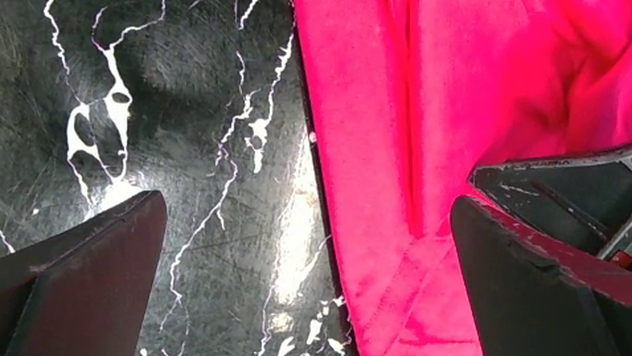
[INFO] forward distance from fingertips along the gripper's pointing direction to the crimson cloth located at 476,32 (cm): 14.9
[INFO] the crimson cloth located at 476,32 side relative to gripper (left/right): right
